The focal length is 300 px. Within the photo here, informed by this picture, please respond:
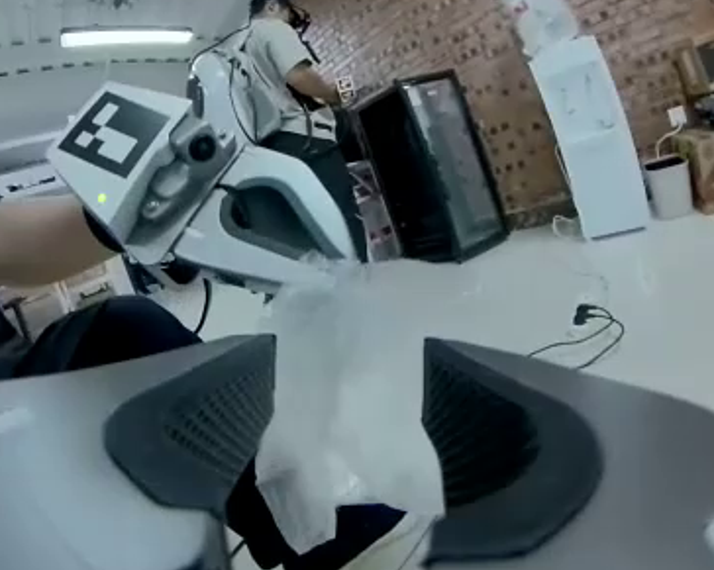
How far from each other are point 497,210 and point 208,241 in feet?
5.905

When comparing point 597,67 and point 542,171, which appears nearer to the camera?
point 597,67

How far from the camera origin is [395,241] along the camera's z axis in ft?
6.976

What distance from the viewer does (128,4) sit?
1.478 metres

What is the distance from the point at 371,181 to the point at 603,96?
1490mm

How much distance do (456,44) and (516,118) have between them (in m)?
0.604

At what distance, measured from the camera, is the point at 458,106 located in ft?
4.751

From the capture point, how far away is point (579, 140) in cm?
98.1

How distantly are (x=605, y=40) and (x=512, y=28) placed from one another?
1.699ft

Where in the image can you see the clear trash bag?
[334,380]

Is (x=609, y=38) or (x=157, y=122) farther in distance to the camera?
(x=609, y=38)

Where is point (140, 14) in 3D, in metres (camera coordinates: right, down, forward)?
(-2.173, -2.445, 1.658)

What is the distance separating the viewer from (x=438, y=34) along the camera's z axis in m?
1.375

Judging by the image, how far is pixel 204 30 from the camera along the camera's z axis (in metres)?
2.284

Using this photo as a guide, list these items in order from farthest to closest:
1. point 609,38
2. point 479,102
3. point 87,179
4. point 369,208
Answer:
point 369,208 > point 479,102 > point 609,38 > point 87,179

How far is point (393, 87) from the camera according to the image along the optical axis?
1.394 metres

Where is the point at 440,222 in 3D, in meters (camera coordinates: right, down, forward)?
(0.482, -0.345, 1.647)

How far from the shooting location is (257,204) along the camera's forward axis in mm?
183
